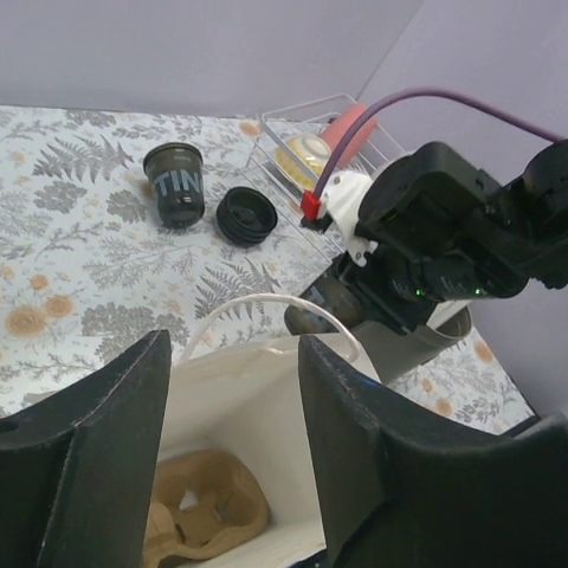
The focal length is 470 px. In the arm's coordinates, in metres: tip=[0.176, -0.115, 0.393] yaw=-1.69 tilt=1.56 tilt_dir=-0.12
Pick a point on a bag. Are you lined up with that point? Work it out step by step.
Bag: at (263, 428)
Going straight down, the gripper lands at: (66, 543)
Offset right in the image ≈ 0.136 m
Offset up in the image ≈ 0.084 m
Image right, in the arm's axes = (cos(yaw), sin(yaw)) = (cos(-1.69), sin(-1.69)) = (-0.119, -0.993)
Image up, in the arm's axes = (-sin(yaw), cos(yaw)) = (0.993, -0.119)
Move = offset right × image right + offset up × image up = 0.136 × (-0.119, -0.993) + 0.084 × (0.993, -0.119) = (0.067, -0.145) m
New position = tip + move = (0.176, -0.115) + (0.067, -0.145) = (0.243, -0.260) m
Length of the move = √(0.067² + (-0.145)²) = 0.160 m
Lined up (within 0.02 m)? 0.160 ≥ 0.02, so no
